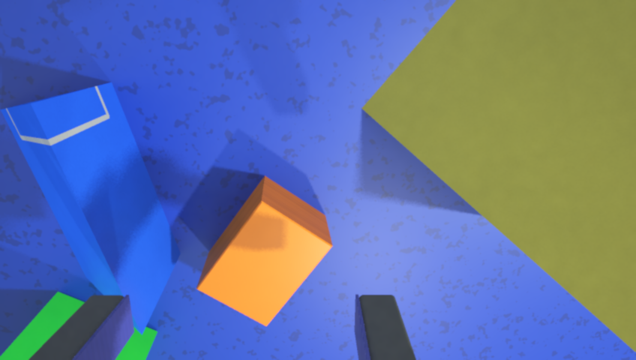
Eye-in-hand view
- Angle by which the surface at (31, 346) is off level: 90°
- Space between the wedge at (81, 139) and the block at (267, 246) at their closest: 1.4cm
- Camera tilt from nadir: 20°
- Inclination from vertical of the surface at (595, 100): 41°
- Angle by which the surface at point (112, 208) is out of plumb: 0°
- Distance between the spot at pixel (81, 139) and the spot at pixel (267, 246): 7.8cm
